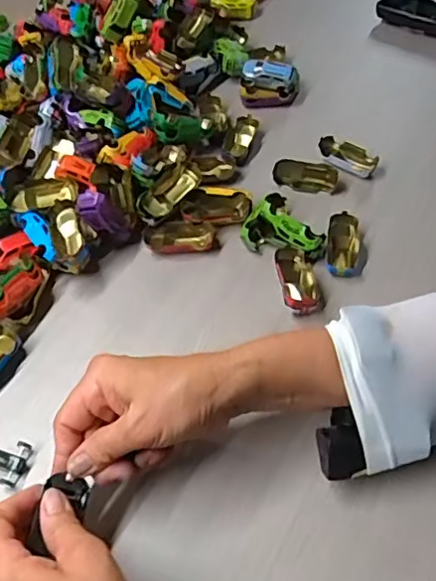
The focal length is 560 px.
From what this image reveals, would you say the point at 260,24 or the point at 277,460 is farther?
the point at 260,24

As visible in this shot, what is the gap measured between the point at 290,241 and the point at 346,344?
156 mm

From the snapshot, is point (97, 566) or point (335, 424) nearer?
point (97, 566)

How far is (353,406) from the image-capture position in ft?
1.201

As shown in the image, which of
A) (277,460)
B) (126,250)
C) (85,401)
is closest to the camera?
(85,401)

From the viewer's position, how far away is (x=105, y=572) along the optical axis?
306 millimetres

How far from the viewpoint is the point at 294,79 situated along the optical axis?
629mm

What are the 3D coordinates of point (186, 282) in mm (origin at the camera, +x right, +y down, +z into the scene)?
(-29, -8, 518)

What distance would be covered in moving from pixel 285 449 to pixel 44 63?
49.5 cm

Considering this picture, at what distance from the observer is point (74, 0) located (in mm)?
674

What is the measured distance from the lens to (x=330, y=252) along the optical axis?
514 millimetres

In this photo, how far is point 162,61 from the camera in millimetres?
629

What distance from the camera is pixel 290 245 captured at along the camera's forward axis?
50.1 centimetres

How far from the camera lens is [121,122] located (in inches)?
22.56

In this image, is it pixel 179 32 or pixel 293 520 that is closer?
pixel 293 520

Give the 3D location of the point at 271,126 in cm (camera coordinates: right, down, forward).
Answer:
(6.0, -18.3, 61.7)

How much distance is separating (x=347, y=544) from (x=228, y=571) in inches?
3.14

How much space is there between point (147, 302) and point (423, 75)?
44.3 centimetres

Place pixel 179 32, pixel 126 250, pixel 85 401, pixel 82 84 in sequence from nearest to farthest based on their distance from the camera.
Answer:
pixel 85 401 → pixel 126 250 → pixel 82 84 → pixel 179 32

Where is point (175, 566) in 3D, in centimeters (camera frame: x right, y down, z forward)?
(-2.8, 18.1, 37.7)

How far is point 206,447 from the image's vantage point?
41.7 cm

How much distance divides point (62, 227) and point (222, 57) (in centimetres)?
30.2

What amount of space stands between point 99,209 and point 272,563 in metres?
0.304
